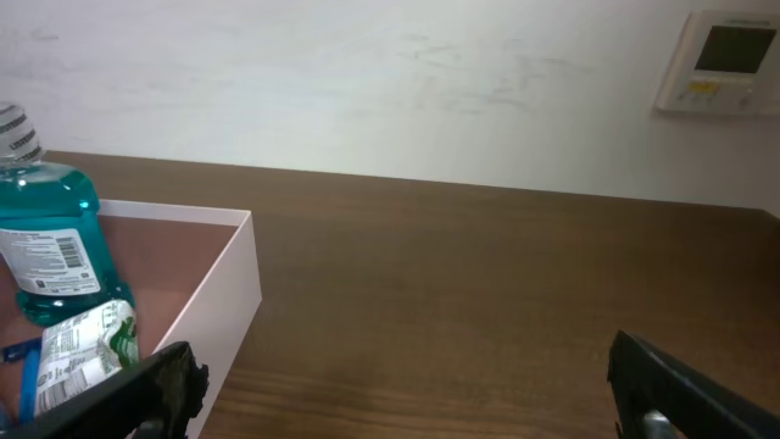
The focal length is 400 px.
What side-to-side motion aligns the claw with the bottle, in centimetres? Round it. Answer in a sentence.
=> The left-right offset of the bottle with respect to the end effector is 23 centimeters to the left.
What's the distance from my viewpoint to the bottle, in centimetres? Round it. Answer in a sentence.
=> The bottle is at a depth of 27 centimeters.
